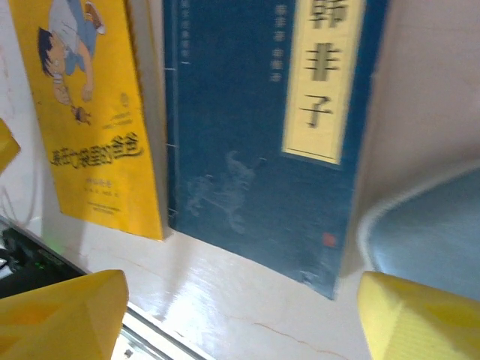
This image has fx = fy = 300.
If the dark blue book at (x=267, y=106) and the yellow book at (x=77, y=46) exchange spots in this image, where does the dark blue book at (x=267, y=106) sit relative to the yellow book at (x=77, y=46), left or right? Return JSON. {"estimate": "left"}
As a diptych made by cutting this image in two, which panel shows the yellow book at (x=77, y=46), left or right? Return JSON. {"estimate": "left"}
In a NumPy image array indexed as img[row, col] with row 0 at the top, is the row index of the yellow book at (x=77, y=46) larger than that of the dark blue book at (x=267, y=106)? Return JSON. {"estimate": "no"}
